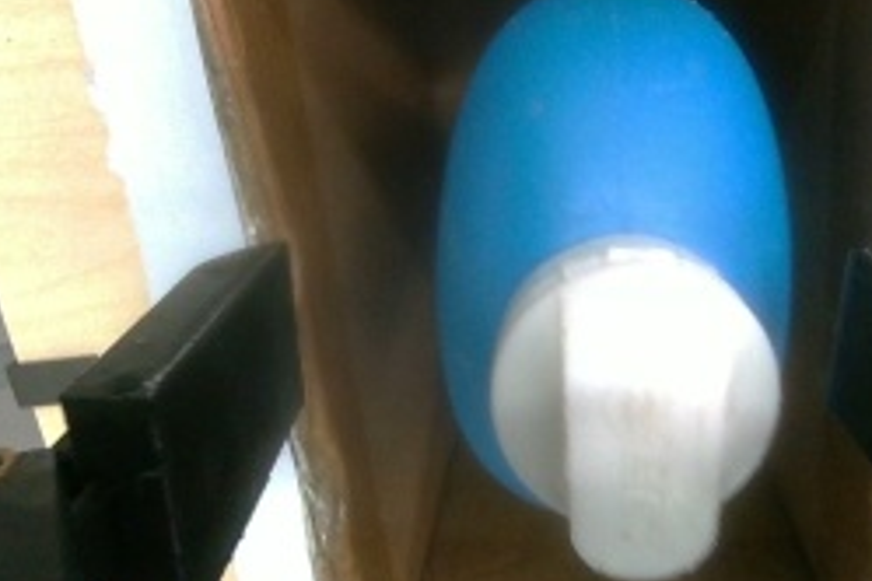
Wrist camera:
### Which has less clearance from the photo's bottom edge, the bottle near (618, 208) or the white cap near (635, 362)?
The white cap

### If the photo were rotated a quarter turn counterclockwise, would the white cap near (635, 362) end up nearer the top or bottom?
Top

